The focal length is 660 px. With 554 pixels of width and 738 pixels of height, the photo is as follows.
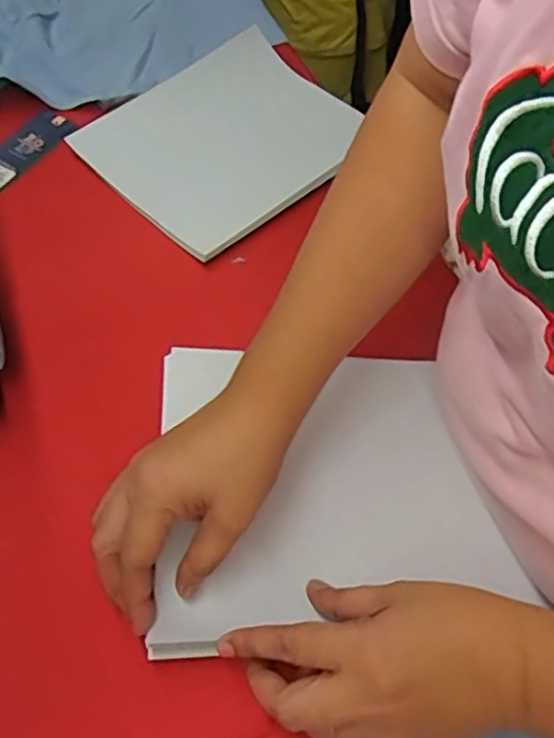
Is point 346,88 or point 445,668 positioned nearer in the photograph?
point 445,668

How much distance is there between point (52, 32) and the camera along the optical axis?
0.734 m

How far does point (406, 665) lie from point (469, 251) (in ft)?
0.697

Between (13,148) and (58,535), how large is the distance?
15.42 inches

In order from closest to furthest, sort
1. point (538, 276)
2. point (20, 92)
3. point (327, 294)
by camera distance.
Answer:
point (538, 276) → point (327, 294) → point (20, 92)

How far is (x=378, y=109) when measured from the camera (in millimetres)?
396

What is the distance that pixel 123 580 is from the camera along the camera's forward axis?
39.7cm

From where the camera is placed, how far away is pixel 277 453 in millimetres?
410

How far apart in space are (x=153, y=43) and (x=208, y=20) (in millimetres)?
89

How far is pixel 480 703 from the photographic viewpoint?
0.349 meters

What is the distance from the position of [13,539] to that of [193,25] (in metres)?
0.622

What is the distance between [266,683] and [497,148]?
304mm

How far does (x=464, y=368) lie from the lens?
0.380 meters

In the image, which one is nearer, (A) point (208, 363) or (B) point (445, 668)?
(B) point (445, 668)

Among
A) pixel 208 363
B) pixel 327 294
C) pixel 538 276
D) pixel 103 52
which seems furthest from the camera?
pixel 103 52

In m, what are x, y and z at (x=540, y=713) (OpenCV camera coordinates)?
(0.132, 0.172, 0.339)

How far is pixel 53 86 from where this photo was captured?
2.202 ft

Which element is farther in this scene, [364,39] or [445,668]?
[364,39]

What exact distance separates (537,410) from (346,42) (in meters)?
0.905

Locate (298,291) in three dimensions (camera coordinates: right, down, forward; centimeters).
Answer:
(1.3, -4.8, 40.1)

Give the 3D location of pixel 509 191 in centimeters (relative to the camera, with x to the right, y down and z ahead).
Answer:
(8.3, -6.3, 23.2)

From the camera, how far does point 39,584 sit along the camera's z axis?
17.84 inches

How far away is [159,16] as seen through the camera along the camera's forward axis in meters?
0.773
